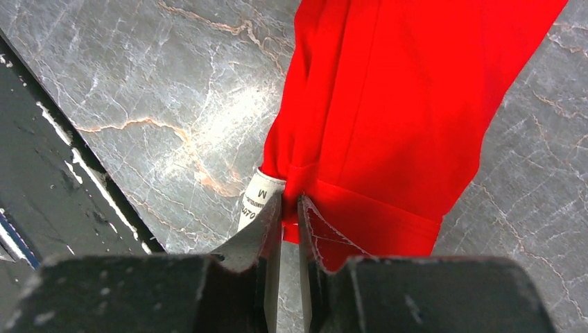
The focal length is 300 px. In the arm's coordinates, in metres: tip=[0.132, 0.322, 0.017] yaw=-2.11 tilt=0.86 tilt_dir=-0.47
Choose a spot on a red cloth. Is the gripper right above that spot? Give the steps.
Red cloth: at (407, 65)
Going straight down, the gripper lands at: (289, 201)
Error right in the image ≈ 0.054 m
Error up in the image ≈ 0.063 m
Image right, in the arm's axes = (cos(yaw), sin(yaw)) = (cos(-2.11), sin(-2.11)) = (-0.513, -0.858)
Image up, in the arm's axes = (-sin(yaw), cos(yaw)) = (0.858, -0.513)
Move = error right · image right + error up · image up = 0.054 · (-0.513, -0.858) + 0.063 · (0.858, -0.513) = (0.026, -0.079) m
New position = tip + move = (0.132, 0.322) + (0.026, -0.079) = (0.158, 0.243) m
Distance to move = √(0.026² + (-0.079)²) = 0.083 m
Lined up (within 0.02 m)? 0.083 ≥ 0.02, so no
